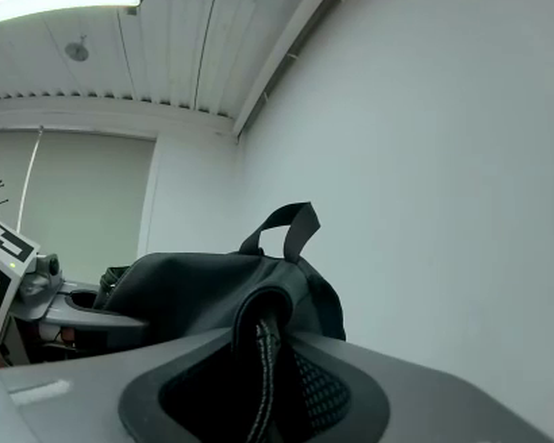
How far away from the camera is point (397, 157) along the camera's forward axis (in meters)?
0.593

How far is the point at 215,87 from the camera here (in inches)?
77.24

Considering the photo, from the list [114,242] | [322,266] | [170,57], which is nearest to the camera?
[322,266]

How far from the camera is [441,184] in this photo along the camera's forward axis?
459 mm

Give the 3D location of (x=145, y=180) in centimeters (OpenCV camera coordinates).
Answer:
(-159.1, -52.3, 218.8)

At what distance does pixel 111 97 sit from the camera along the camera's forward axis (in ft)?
6.182

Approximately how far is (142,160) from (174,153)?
0.431 m

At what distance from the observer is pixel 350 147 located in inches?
31.55

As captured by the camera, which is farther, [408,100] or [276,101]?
[276,101]

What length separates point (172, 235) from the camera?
2146 millimetres

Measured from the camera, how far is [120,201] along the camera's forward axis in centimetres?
204.7

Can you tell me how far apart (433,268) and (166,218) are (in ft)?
7.827

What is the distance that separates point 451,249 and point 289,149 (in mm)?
1113

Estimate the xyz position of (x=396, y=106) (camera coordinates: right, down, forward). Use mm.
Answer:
(410, -398, 604)

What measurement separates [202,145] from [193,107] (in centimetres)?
50.5

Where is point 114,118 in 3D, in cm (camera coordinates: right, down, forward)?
(-198.1, -132.2, 195.6)

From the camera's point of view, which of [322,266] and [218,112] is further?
[218,112]

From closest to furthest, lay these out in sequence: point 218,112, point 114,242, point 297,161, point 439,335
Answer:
point 439,335 < point 297,161 < point 114,242 < point 218,112

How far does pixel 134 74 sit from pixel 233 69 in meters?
1.067

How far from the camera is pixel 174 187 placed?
7.315 ft

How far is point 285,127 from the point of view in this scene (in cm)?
144.3

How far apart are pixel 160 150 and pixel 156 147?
0.211ft

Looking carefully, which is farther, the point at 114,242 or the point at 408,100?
the point at 114,242
